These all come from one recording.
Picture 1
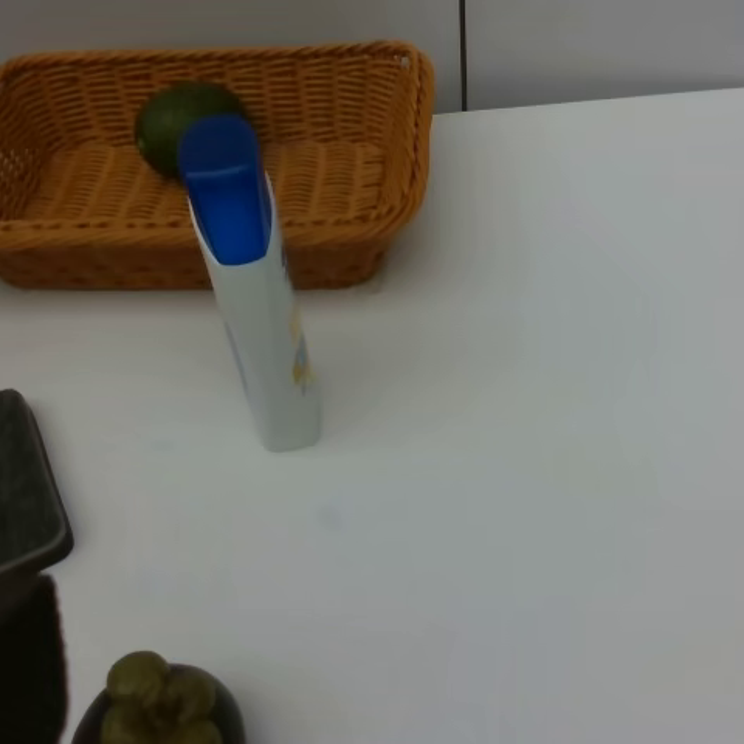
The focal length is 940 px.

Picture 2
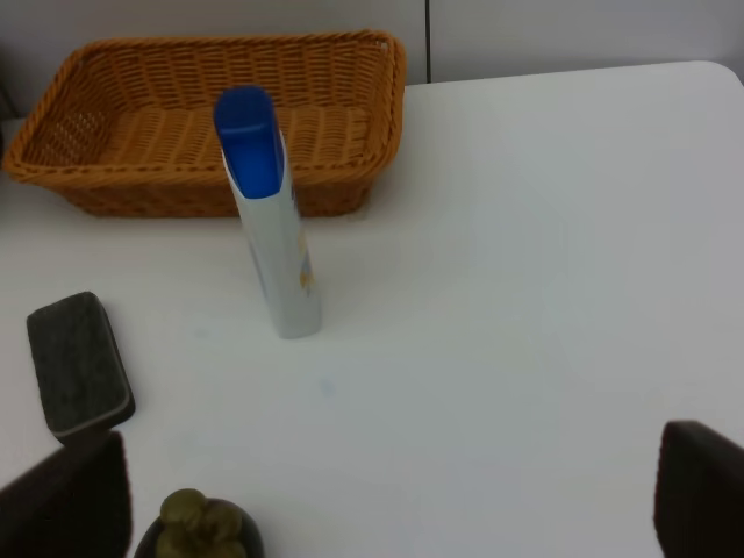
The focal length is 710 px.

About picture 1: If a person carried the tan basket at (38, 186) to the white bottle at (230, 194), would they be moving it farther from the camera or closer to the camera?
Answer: Closer
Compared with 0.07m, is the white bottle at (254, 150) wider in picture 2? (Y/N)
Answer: N
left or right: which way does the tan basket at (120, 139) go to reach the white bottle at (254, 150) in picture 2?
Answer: Right
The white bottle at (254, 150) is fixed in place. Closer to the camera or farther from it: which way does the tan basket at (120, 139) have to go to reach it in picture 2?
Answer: Closer
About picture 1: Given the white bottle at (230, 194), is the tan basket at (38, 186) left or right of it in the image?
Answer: Left
